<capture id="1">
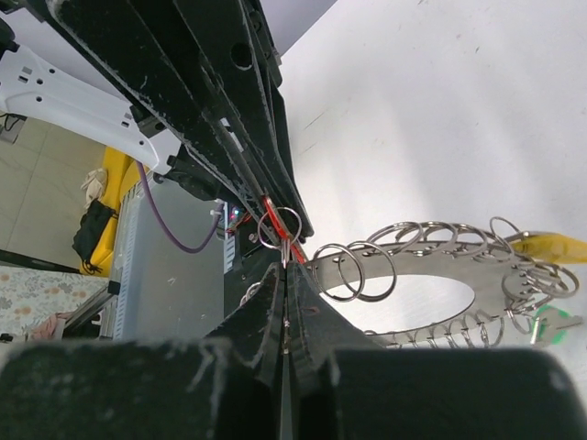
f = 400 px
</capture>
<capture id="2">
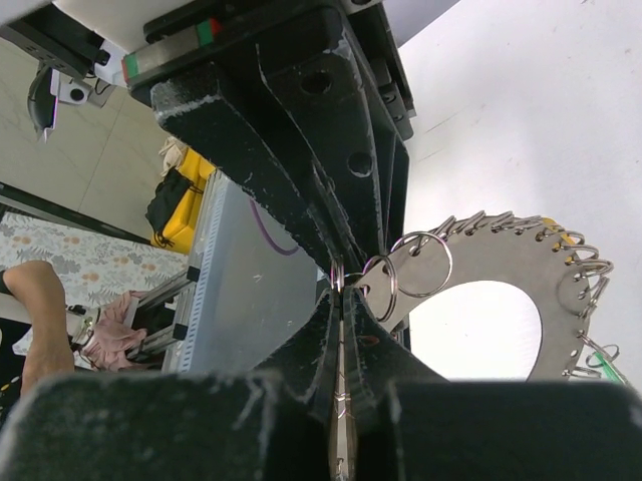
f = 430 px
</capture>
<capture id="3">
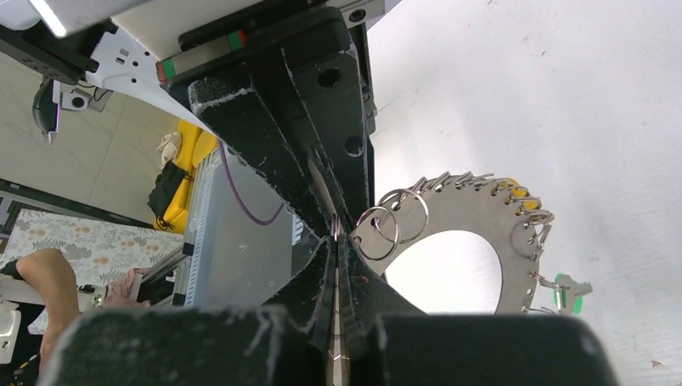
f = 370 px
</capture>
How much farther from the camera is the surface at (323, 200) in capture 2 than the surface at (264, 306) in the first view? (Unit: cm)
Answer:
4.7
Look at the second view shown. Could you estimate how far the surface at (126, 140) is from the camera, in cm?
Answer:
277.0
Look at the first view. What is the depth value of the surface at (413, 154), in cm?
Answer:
41.4
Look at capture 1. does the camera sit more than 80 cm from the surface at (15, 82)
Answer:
No
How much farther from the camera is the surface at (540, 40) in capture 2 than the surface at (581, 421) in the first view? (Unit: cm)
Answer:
43.3
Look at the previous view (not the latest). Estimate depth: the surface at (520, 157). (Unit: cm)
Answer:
42.3
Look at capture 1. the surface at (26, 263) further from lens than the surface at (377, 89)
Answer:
Yes
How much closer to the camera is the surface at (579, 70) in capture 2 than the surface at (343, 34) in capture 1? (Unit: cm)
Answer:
17.5
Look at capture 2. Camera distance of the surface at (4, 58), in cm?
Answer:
245.8
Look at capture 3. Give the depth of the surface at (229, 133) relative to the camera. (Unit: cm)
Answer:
12.6
